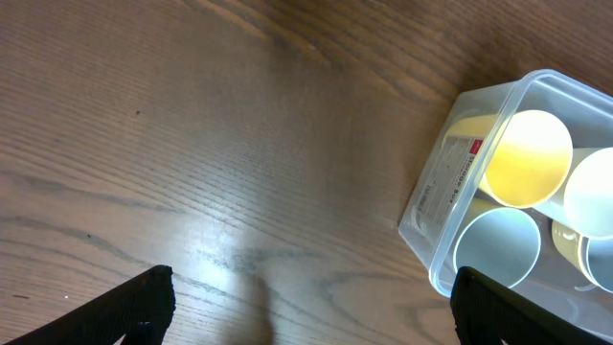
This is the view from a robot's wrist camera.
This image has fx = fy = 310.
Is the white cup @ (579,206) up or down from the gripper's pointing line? down
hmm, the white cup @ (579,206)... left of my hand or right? right
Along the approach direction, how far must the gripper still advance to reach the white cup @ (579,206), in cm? 14 cm
